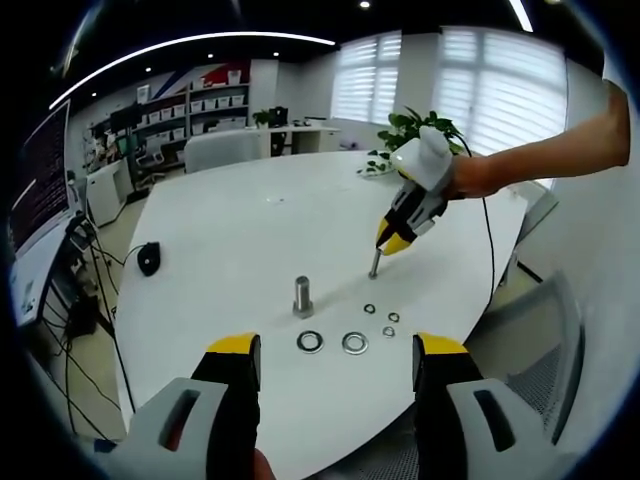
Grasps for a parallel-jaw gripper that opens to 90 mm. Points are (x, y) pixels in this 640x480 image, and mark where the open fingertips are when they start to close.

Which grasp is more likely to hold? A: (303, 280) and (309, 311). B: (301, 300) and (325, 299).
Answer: A

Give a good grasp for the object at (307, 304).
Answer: [[284, 296], [320, 293]]

